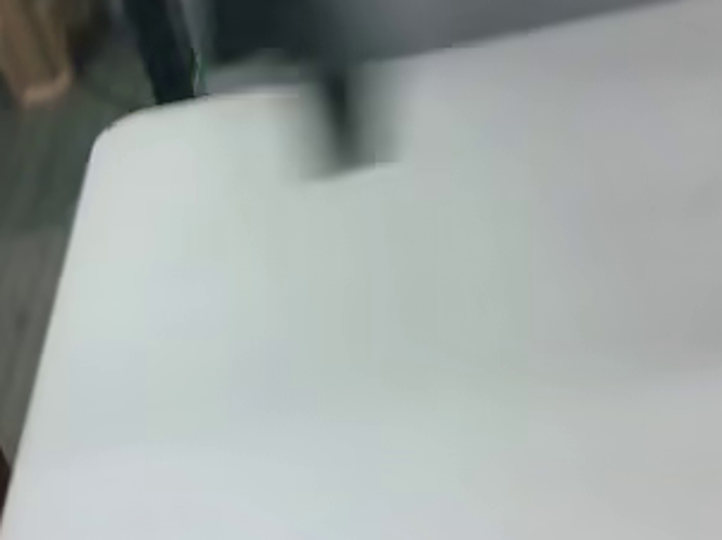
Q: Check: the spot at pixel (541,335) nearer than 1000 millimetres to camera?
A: yes
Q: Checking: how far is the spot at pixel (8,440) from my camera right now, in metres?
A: 1.694
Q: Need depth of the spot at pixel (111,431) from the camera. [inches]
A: 21.5
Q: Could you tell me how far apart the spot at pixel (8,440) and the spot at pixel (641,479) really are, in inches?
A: 52.4
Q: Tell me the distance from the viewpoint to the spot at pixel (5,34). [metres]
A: 2.368
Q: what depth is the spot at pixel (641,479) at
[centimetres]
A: 47.1
